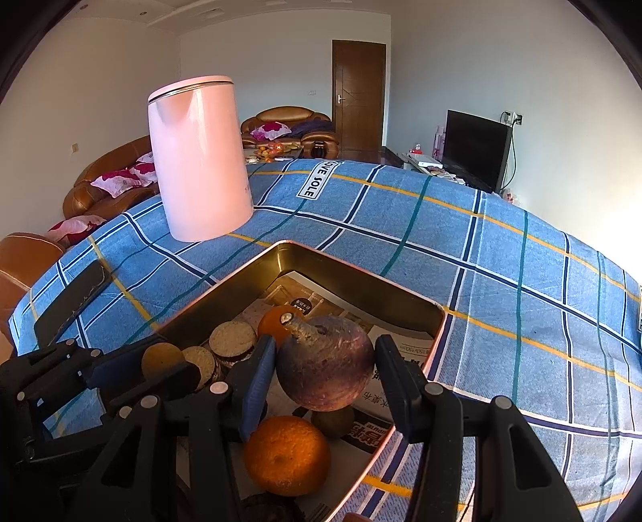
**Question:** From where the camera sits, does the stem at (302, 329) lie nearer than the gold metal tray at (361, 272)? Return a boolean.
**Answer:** True

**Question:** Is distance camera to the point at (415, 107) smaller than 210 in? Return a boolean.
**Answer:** True

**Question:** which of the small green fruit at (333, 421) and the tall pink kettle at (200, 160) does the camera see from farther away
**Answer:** The tall pink kettle

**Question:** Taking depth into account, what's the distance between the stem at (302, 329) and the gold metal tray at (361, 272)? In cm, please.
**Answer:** 8.8 cm

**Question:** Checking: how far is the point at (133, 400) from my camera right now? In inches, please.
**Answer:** 2.8 in

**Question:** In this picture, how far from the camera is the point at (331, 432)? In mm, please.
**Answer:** 116 mm

